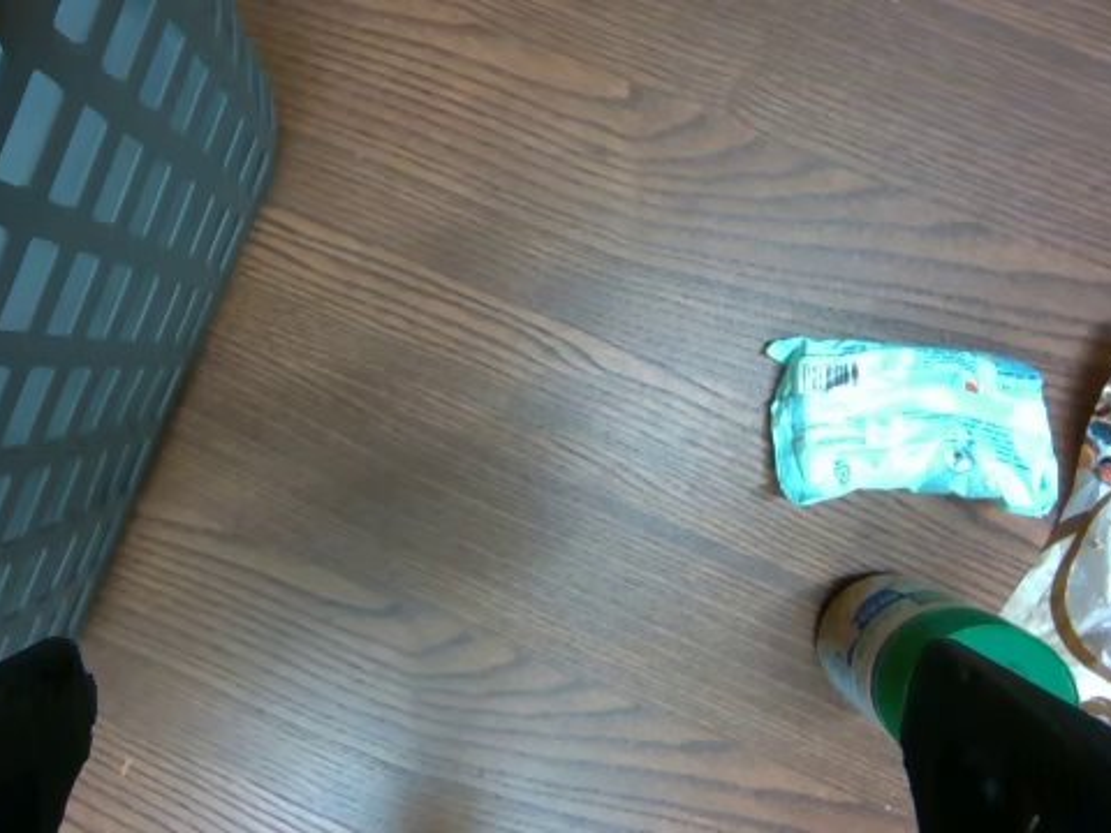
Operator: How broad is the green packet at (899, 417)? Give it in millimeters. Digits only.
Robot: 66
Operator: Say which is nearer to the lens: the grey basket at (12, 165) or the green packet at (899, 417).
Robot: grey basket
